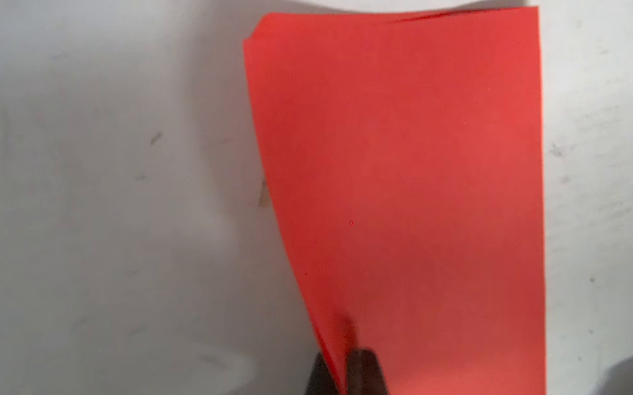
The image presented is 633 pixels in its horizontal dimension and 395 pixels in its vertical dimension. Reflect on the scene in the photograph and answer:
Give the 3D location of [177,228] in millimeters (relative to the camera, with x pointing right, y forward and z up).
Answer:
(-26, 90, -5)

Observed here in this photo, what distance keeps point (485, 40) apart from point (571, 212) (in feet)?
0.152

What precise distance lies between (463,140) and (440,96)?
0.43 inches

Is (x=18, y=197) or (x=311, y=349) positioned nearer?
(x=18, y=197)

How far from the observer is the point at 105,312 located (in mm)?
91

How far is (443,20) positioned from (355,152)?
3.1cm

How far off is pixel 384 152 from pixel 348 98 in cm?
1.3

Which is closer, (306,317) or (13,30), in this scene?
(13,30)

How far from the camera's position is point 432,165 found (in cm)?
9.3

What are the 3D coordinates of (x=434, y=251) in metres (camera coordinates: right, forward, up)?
(0.027, 0.099, -0.011)

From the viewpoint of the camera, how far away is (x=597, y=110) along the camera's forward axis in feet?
0.322

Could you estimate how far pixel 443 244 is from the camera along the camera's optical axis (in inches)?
3.91

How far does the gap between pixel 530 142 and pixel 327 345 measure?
0.061 meters

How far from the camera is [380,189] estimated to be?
3.66 inches

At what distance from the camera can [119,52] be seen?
7.8 centimetres

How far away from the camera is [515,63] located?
9.0cm

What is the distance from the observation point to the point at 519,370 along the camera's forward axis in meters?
0.112

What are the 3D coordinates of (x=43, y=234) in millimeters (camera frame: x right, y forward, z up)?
(-48, 85, -5)

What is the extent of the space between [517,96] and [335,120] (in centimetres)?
4.2

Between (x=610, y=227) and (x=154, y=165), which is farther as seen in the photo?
(x=610, y=227)

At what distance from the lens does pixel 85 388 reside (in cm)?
9.5
